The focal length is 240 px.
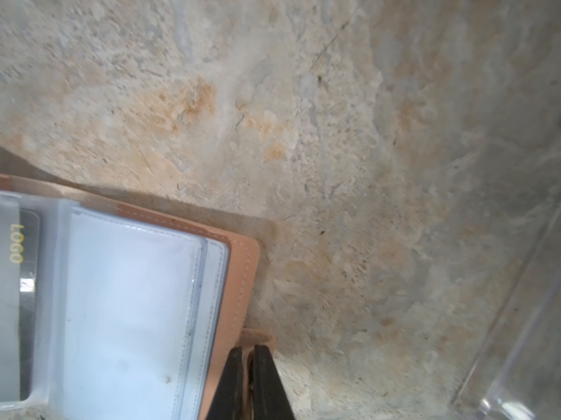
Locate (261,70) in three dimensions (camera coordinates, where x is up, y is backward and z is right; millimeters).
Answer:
(48, -91, -8)

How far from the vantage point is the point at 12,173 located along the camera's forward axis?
0.09 m

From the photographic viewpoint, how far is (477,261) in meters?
0.11

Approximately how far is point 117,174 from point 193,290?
0.180 ft

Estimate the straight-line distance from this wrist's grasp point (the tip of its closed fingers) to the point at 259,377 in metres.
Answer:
0.02

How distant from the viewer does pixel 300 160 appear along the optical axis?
0.317 feet

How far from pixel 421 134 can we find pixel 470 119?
18 mm

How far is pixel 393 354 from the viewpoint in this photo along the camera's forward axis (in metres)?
0.11

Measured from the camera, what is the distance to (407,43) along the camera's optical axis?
95mm

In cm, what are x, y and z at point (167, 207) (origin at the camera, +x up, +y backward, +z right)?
(0.1, -9.3, -4.8)

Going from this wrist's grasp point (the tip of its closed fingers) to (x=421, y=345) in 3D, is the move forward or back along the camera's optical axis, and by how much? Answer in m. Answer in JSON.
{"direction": "forward", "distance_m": 0.022}

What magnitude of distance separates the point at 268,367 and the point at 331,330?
4.2 centimetres

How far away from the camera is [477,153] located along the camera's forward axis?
0.10m

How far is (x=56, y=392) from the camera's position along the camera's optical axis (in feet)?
0.30

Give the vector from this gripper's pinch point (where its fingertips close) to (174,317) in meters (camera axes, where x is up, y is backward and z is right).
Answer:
(0.013, -0.005, -0.032)

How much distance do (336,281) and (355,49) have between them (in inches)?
3.30

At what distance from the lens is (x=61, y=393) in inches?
3.63

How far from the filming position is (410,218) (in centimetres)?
10.4

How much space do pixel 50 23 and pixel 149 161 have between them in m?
0.06

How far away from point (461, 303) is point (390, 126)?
76 millimetres

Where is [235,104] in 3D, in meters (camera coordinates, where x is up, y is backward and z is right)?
(0.037, -0.092, -0.018)

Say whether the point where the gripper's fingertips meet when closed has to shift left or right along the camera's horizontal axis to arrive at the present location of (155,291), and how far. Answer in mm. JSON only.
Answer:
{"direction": "left", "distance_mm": 38}
